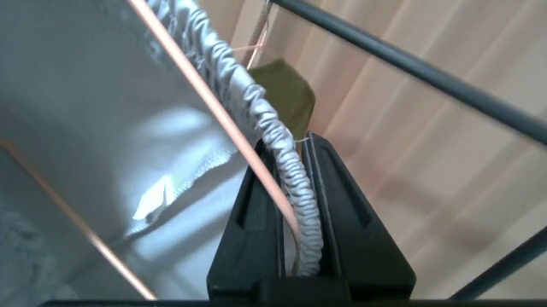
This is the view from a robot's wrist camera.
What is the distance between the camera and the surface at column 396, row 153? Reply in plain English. 628 millimetres or so.
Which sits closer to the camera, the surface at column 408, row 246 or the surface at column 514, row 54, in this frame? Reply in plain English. Going with the surface at column 514, row 54.
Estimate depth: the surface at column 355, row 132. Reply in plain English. Maybe 642 millimetres.
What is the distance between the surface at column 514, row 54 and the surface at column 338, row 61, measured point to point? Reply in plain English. Around 298 millimetres.
